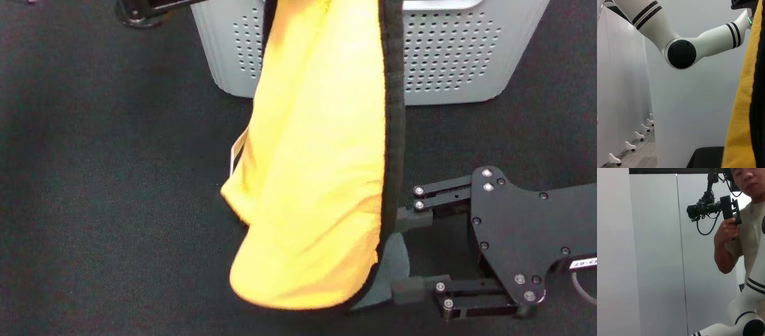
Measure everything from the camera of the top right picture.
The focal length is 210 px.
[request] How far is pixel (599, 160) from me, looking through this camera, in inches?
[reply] 88.5 in, roughly.
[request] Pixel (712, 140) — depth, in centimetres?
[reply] I'd estimate 74.8 cm.
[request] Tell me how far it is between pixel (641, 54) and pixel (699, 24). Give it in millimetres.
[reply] Approximately 2883 mm.
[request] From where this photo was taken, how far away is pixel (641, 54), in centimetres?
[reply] It's about 349.8 cm away.
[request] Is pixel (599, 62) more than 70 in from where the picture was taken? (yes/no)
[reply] Yes
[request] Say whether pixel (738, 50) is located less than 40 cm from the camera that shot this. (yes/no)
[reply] No
